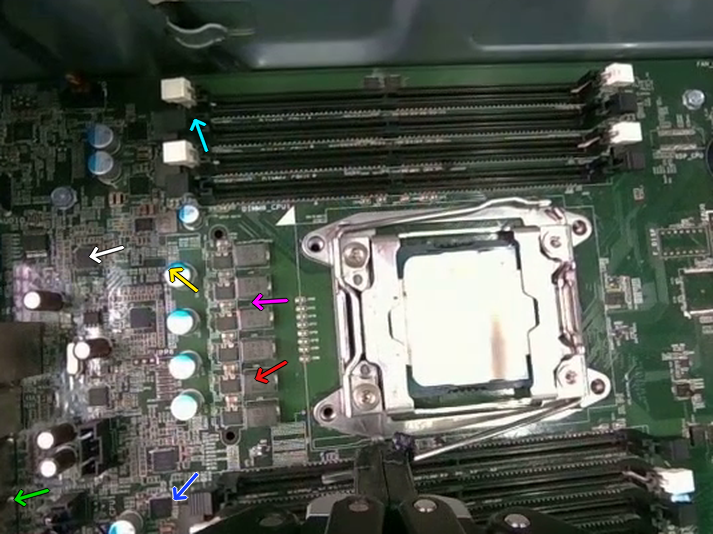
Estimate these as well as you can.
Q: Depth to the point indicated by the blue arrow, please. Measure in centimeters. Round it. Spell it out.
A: seventeen centimetres
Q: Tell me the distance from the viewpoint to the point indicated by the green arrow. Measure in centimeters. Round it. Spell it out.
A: sixteen centimetres
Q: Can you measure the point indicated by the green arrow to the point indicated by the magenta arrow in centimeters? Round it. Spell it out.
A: ten centimetres
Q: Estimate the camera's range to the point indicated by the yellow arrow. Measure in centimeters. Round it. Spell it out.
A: seventeen centimetres
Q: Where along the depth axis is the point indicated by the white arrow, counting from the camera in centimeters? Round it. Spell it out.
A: seventeen centimetres
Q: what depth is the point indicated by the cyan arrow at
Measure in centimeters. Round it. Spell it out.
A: seventeen centimetres
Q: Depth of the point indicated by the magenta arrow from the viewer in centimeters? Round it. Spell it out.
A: eighteen centimetres
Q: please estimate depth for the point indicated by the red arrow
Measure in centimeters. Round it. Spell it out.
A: seventeen centimetres
